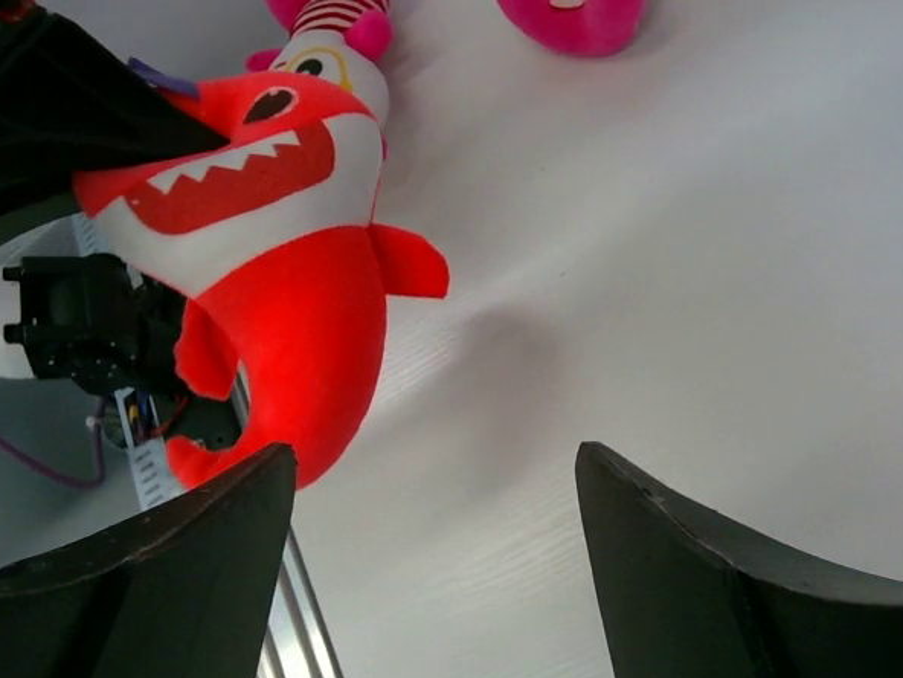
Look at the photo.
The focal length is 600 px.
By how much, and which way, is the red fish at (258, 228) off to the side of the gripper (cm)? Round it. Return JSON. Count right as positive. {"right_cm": -7}
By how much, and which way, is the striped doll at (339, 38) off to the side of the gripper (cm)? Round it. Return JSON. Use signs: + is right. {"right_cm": -8}
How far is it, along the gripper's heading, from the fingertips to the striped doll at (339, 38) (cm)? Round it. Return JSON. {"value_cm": 42}
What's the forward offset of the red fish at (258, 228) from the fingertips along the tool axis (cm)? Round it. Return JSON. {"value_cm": 11}
